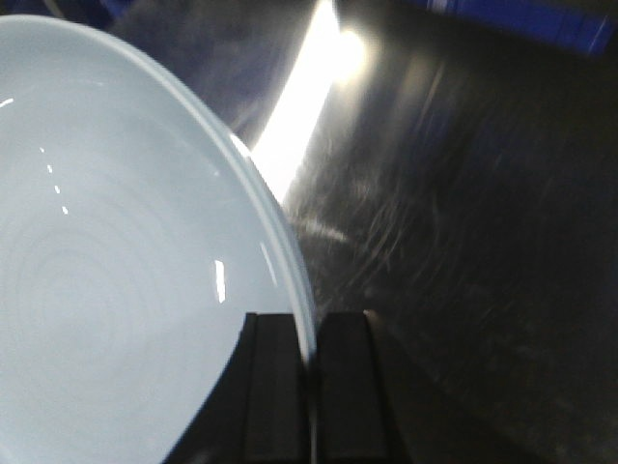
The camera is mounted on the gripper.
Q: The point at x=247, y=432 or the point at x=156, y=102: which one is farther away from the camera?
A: It's the point at x=156, y=102.
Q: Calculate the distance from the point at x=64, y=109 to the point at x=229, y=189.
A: The distance is about 70 millimetres.
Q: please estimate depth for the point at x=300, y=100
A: Roughly 463 millimetres from the viewpoint.
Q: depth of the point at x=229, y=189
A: About 137 millimetres.
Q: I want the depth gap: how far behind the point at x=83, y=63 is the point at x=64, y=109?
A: I'd say 28 millimetres.
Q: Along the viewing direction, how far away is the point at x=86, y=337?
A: Roughly 178 millimetres from the viewpoint.
